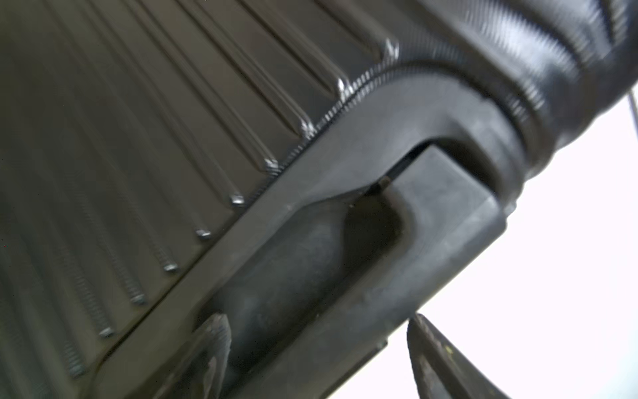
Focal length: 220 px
How far away does the surface at [193, 298] sit from the point where this was shot? Use a full sentence.
=> The estimated depth of the surface at [193, 298] from the camera is 8.7 cm.
How far away does the surface at [317, 150] sit from the point where this was shot? Use a full sentence.
=> The estimated depth of the surface at [317, 150] from the camera is 8.3 cm.
How far away does the surface at [407, 75] sit from the point where this was shot? Use a full sentence.
=> The estimated depth of the surface at [407, 75] from the camera is 7.8 cm.
How far away does the surface at [76, 161] sit from the point where this was shot? Use a full sentence.
=> The estimated depth of the surface at [76, 161] from the camera is 10.5 cm.
How far away does the surface at [259, 26] sit from the point where this was shot? Use a full sentence.
=> The estimated depth of the surface at [259, 26] from the camera is 9.3 cm.
